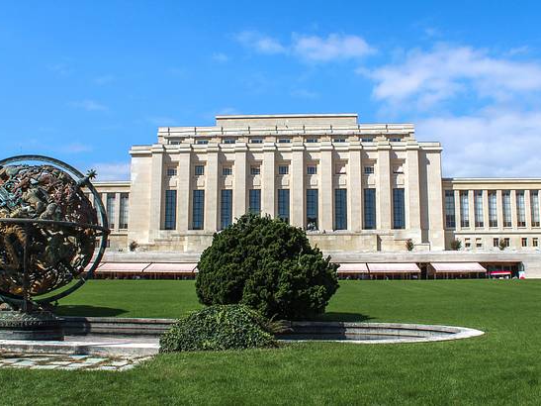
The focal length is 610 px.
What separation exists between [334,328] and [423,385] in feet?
28.5

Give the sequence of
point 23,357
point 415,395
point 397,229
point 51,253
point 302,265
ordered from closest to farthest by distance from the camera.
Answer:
point 415,395 → point 23,357 → point 51,253 → point 302,265 → point 397,229

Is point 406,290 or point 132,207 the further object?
point 132,207

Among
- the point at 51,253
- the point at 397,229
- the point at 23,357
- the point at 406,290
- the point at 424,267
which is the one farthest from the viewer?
the point at 397,229

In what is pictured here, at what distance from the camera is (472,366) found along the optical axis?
29.1 feet

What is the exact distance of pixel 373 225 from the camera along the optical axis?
7503 cm

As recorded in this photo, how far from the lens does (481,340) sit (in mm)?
12341

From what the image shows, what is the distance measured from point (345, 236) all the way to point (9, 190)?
53454mm

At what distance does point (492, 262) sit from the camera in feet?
189

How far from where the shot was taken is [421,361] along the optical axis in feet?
30.7

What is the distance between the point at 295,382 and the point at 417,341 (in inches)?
207

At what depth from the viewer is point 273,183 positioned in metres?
76.1

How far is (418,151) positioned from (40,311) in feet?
220

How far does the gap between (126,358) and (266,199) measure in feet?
214

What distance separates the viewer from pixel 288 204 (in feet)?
251

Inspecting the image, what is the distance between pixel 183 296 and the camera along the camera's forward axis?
2842 cm

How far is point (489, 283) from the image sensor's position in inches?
1525

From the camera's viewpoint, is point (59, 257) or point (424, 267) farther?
point (424, 267)

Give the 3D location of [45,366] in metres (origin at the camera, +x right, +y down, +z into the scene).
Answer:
(-3.47, 2.53, 9.45)

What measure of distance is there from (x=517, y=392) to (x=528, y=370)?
1465mm

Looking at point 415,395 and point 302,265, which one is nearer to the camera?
point 415,395

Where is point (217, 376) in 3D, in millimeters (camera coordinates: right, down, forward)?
(-724, 2354, 8283)

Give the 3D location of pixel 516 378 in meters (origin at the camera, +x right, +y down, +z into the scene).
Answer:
(3.24, 2.31, 8.02)
